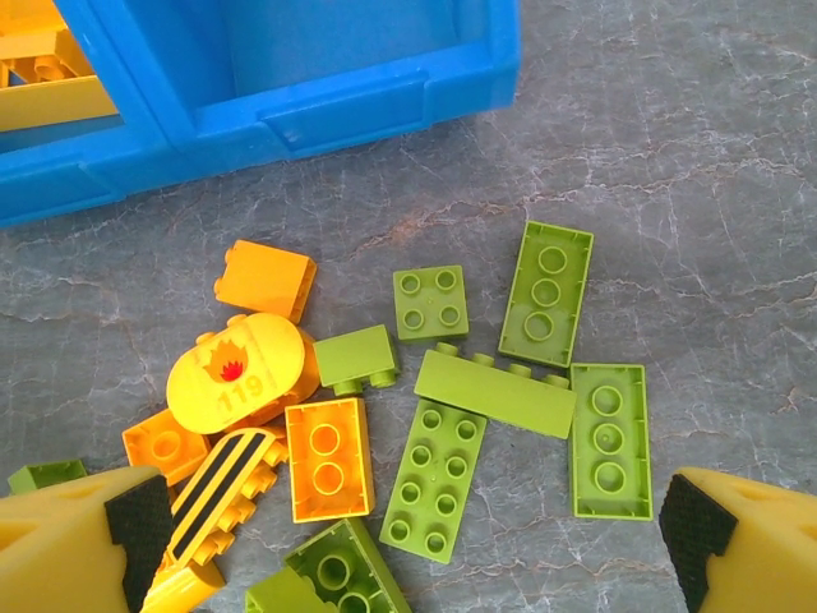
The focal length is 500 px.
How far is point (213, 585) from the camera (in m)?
0.215
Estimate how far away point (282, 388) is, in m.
0.207
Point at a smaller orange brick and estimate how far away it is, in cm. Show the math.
Position in the image: (268, 280)
Edges: (226, 268), (308, 291)
Span in the image = √((308 − 226)² + (291 − 268)²) = 85 px
Real span ≈ 4.1 cm
Distance from the camera = focal length × real span ÷ span in the image = 500 × 4.1 ÷ 85 = 24.1 cm
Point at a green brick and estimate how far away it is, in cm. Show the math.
Position in the image: (543, 312)
Edges: (533, 360), (560, 227)
Span in the image = √((560 − 533)² + (360 − 227)²) = 136 px
Real span ≈ 6.4 cm
Distance from the camera = focal length × real span ÷ span in the image = 500 × 6.4 ÷ 136 = 23.5 cm
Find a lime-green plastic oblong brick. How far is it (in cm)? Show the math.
Position in the image: (610, 475)
Edges: (605, 364), (613, 517)
Span in the image = √((613 − 605)² + (517 − 364)²) = 153 px
Real span ≈ 6.4 cm
Distance from the camera = focal length × real span ÷ span in the image = 500 × 6.4 ÷ 153 = 20.9 cm
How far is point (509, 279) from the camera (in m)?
0.243
